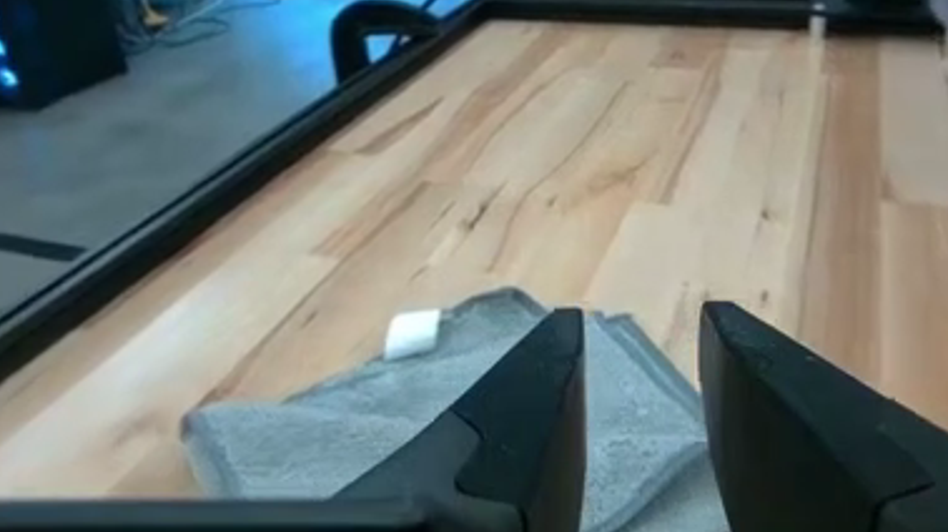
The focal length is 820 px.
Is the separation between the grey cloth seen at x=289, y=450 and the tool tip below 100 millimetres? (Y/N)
N
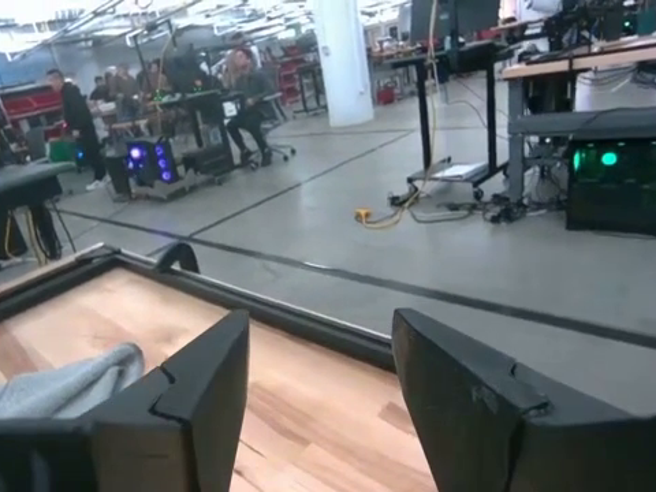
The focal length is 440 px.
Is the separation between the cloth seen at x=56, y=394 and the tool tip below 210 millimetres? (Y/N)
N
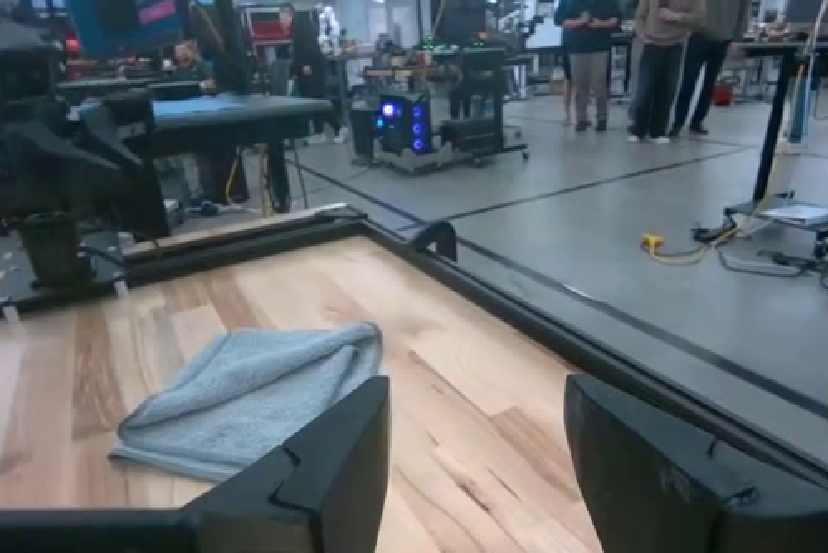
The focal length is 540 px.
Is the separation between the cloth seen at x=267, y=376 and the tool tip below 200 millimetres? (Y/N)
N
